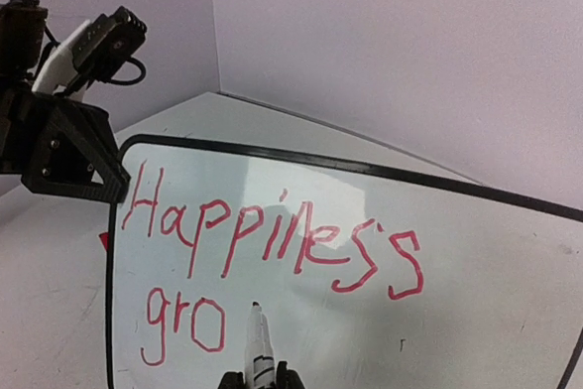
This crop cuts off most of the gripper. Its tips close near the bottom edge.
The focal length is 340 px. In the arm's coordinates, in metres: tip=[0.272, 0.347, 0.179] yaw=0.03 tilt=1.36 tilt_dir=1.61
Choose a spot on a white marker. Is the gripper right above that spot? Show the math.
White marker: at (262, 358)
Spot straight below the gripper: below the image
Error right in the image ≈ -0.002 m
Error up in the image ≈ 0.007 m
Image right, in the arm's axes = (cos(yaw), sin(yaw)) = (cos(0.03), sin(0.03)) = (1.000, 0.030)
Image up, in the arm's axes = (-sin(yaw), cos(yaw)) = (-0.030, 1.000)
Move = error right × image right + error up × image up = -0.002 × (1.000, 0.030) + 0.007 × (-0.030, 1.000) = (-0.002, 0.007) m
New position = tip + move = (0.272, 0.347) + (-0.002, 0.007) = (0.270, 0.354) m
Distance to move = √((-0.002)² + 0.007²) = 0.007 m
Lined up (within 0.02 m)? 0.007 < 0.02, so yes
